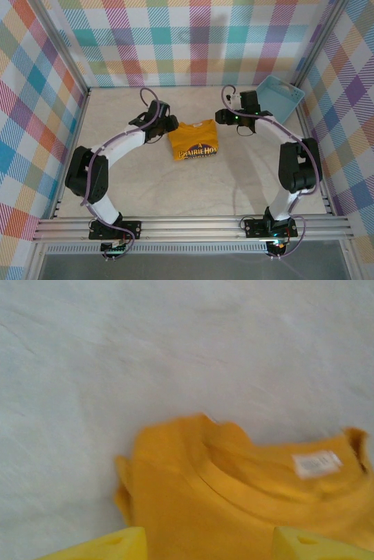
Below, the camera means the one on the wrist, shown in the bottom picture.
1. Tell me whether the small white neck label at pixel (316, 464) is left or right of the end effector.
right
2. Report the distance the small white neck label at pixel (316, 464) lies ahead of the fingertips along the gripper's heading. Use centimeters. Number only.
11.6
